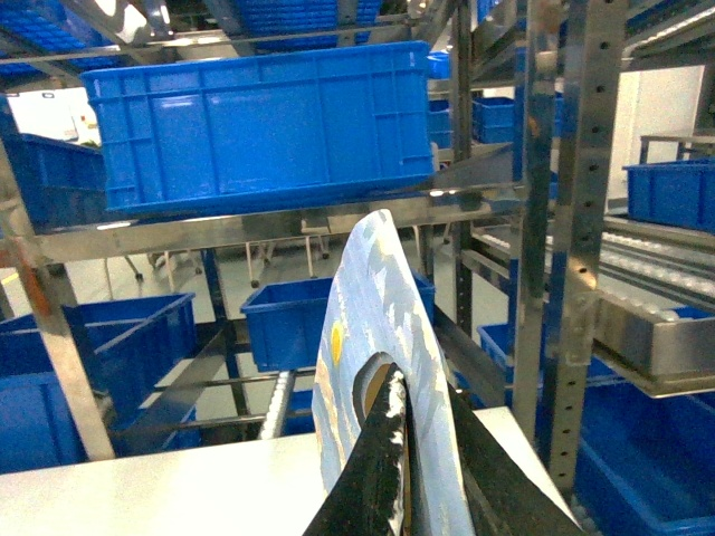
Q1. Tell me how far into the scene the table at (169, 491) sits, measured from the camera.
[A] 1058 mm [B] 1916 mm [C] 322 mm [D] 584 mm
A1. D

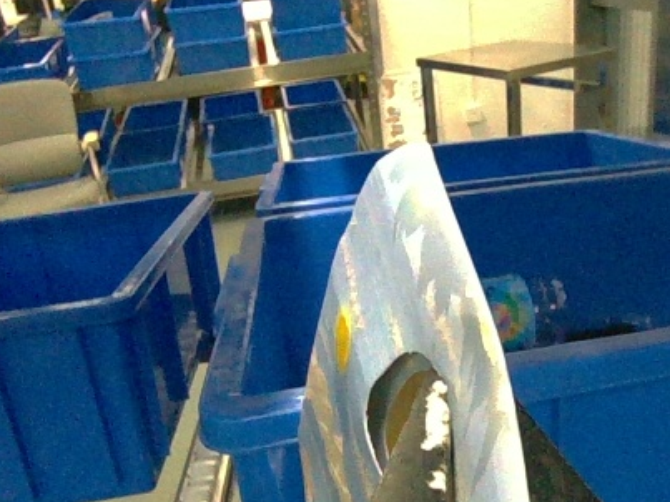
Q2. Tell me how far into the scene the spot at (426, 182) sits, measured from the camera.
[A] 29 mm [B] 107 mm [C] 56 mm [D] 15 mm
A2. B

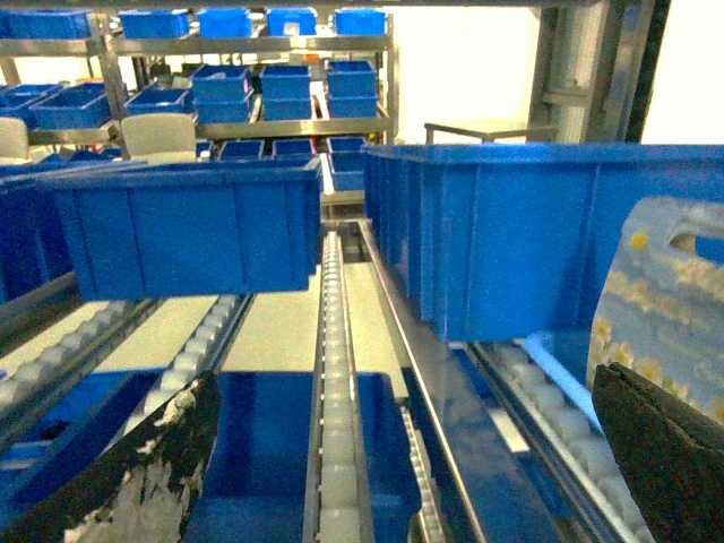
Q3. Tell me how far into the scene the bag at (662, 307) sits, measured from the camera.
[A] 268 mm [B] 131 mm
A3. A

